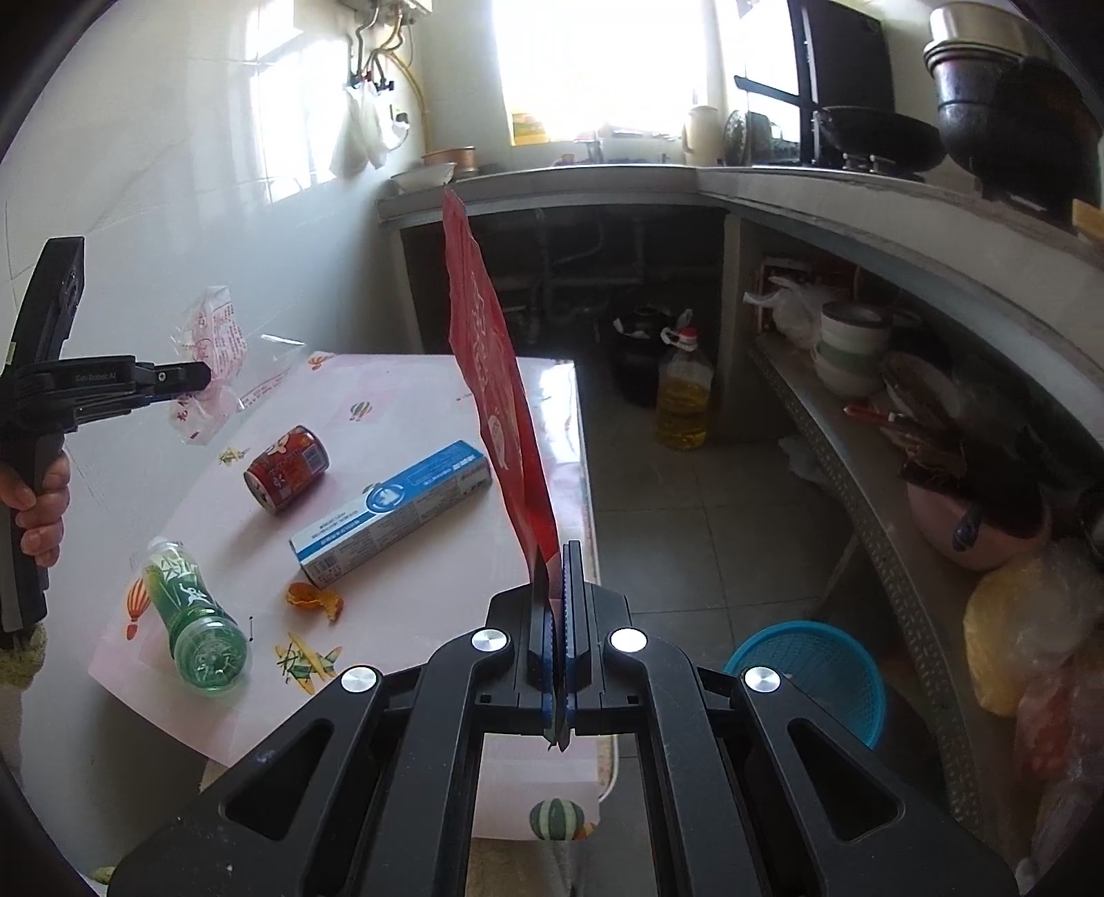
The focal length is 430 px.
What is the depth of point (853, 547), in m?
0.578
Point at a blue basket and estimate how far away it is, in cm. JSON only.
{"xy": [818, 658], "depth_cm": 53.2}
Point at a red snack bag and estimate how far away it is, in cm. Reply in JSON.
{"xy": [535, 537], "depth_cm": 10.3}
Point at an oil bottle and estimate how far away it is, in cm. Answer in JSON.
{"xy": [684, 368], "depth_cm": 111.3}
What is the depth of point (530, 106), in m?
1.274
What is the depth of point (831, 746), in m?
0.046
